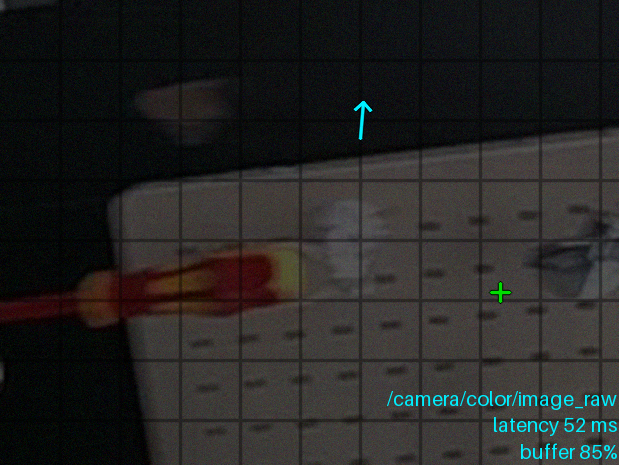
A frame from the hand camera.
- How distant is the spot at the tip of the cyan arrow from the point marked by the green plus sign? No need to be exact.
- 0.16 m
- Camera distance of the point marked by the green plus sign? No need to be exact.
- 0.46 m
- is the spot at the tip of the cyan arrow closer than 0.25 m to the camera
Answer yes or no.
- no
